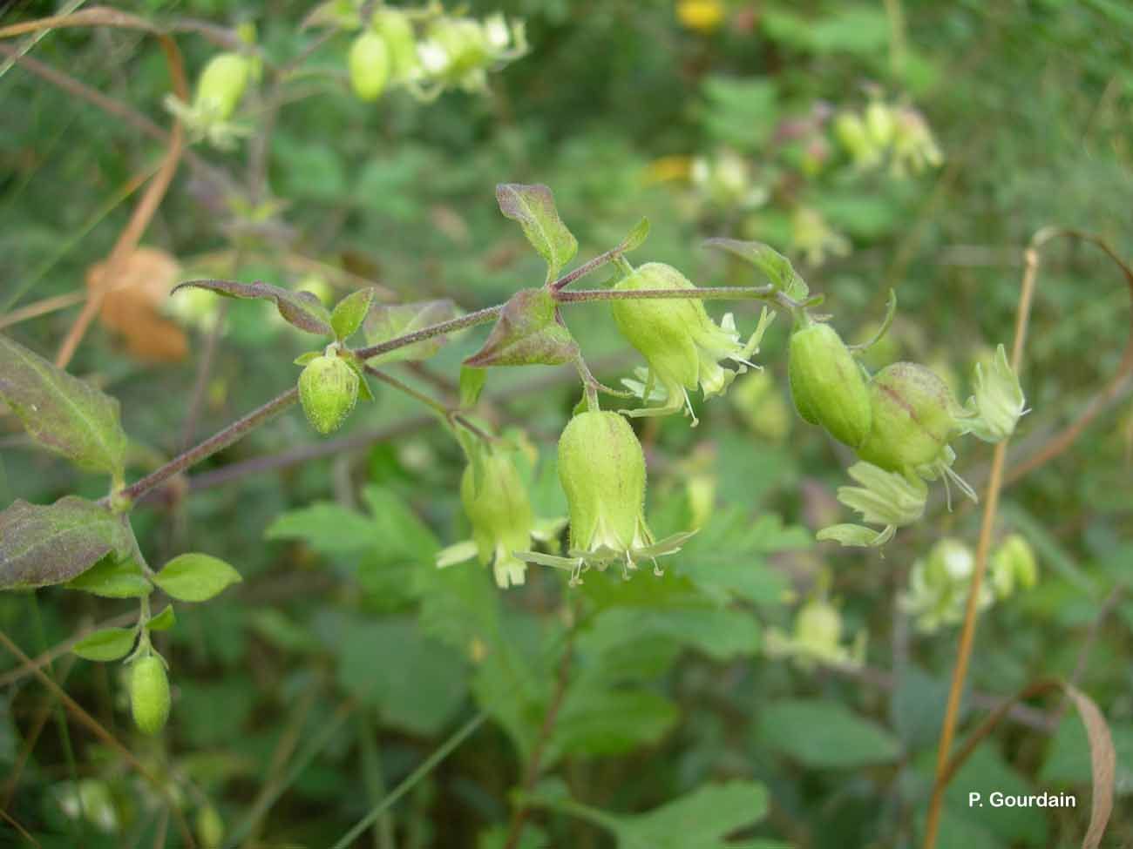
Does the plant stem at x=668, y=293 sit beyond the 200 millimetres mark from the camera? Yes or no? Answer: no
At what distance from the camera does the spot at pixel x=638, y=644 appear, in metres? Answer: about 0.20 metres
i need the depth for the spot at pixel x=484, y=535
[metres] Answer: about 0.16 metres
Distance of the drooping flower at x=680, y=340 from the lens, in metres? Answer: about 0.14 metres
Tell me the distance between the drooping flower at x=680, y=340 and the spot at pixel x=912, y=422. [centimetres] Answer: about 2 centimetres
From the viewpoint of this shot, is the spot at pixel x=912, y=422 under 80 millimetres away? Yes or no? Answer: no
